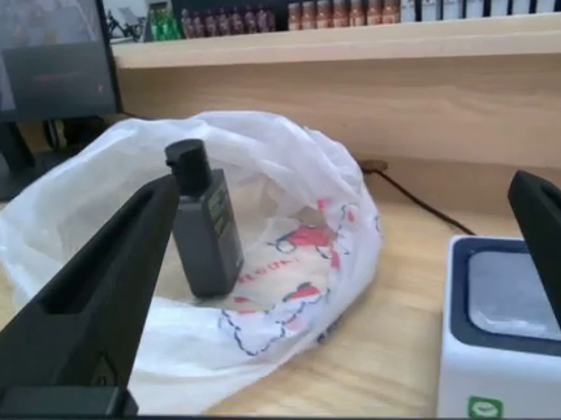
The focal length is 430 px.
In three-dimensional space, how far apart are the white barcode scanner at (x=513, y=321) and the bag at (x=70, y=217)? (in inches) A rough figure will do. Taking depth into account, the white barcode scanner at (x=513, y=321) and the bag at (x=70, y=217) are 14 inches apart.
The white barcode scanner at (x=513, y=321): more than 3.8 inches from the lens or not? Yes.
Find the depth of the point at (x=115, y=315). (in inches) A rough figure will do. Relative to the camera, the point at (x=115, y=315) sits at a depth of 3 inches.
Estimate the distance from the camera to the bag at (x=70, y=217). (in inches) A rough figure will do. The depth of the bag at (x=70, y=217) is 15 inches.
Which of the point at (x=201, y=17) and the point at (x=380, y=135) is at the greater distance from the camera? Measured from the camera, the farther of the point at (x=201, y=17) and the point at (x=380, y=135) is the point at (x=201, y=17).
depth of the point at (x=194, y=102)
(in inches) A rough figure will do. Along the camera's viewing axis, the point at (x=194, y=102) is 29 inches out.
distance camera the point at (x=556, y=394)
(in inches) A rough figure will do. Judging by eye, the point at (x=556, y=394) is 8 inches from the camera.
